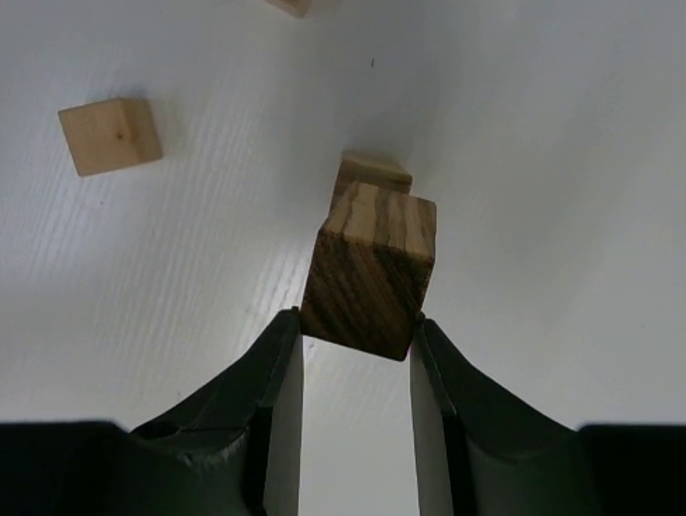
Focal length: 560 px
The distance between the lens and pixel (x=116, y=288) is 293 millimeters.
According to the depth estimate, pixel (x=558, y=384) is 304 millimeters from the camera.
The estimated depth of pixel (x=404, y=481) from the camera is 321 millimeters.
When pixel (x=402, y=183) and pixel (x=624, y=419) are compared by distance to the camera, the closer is pixel (x=402, y=183).
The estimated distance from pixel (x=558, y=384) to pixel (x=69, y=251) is 271 millimeters.
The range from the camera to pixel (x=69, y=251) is 289 millimeters.
